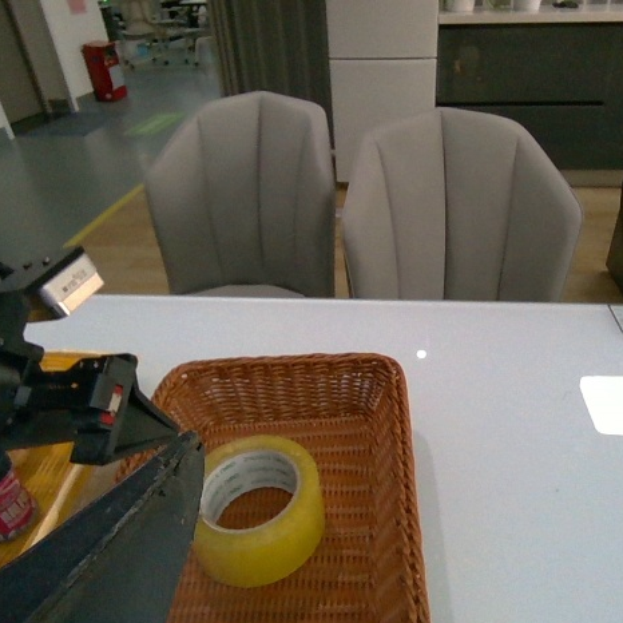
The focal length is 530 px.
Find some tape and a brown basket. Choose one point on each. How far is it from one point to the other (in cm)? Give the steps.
Tape: at (260, 555), depth ≈ 38.3 cm
Brown basket: at (340, 404), depth ≈ 57.0 cm
Gap in the image plane ≈ 9.4 cm
Depth gap = 57.0 - 38.3 = 18.7 cm
Straight-line distance = √(gap in the image plane² + depth gap²) = √(9.4² + 18.7²) = 20.9 cm
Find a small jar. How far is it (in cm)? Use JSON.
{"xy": [0, 508], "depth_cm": 43.9}
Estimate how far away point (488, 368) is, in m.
0.674
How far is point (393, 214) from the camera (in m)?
1.070
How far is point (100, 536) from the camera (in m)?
0.071
